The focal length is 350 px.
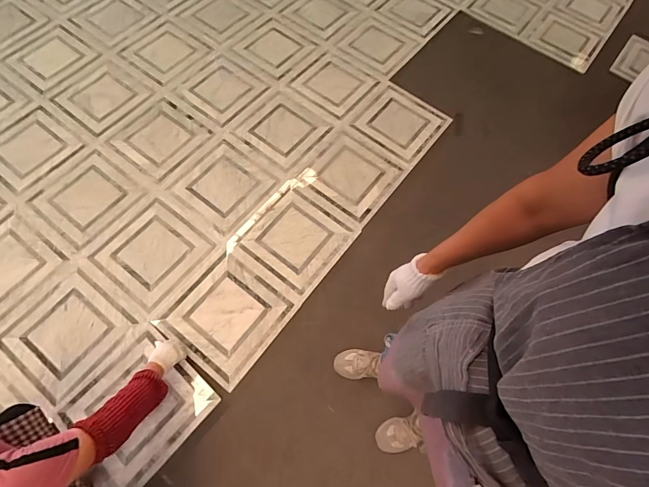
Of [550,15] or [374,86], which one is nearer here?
[374,86]

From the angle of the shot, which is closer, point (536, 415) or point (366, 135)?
point (536, 415)

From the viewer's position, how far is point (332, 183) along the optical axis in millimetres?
1510

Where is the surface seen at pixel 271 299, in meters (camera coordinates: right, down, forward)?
(-0.202, 0.213, 1.335)

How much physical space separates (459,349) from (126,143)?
1686mm

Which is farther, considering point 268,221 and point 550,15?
point 550,15

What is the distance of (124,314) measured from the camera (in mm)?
1294

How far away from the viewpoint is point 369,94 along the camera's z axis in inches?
65.76

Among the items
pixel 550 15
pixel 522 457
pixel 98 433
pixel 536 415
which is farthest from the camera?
pixel 550 15

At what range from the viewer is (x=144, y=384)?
100.1 cm

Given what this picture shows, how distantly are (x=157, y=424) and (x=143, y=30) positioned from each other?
6.217 ft

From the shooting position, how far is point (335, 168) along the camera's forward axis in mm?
1530

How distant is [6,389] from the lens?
1163 millimetres

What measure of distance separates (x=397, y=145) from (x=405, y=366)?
1.203 m

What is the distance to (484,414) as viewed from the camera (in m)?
0.366

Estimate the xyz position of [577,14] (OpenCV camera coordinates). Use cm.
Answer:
(139.8, -126.4, 192.8)

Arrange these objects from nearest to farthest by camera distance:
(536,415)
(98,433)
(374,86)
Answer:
1. (536,415)
2. (98,433)
3. (374,86)

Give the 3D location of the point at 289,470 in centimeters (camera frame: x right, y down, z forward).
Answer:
(-11.5, 73.8, 113.5)

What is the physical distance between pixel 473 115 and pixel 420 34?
1.628 feet

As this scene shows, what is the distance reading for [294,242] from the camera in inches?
56.15

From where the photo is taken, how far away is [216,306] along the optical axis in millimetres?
1308

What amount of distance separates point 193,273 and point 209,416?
51.7 centimetres

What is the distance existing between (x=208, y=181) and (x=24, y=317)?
838 millimetres
